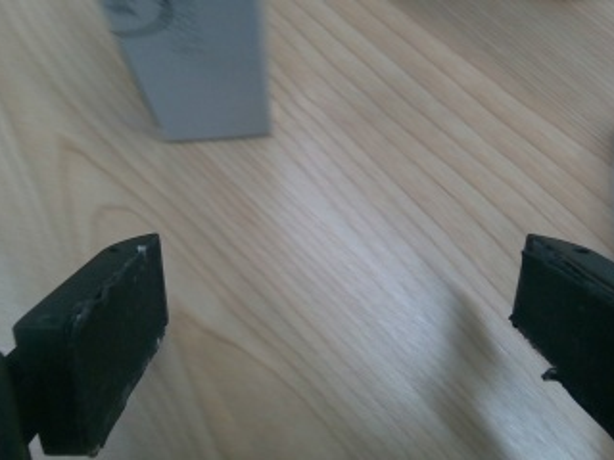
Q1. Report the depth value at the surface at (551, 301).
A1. 80 mm.

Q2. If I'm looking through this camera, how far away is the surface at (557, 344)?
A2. 79 mm.

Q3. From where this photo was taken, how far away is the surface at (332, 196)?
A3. 131 mm.

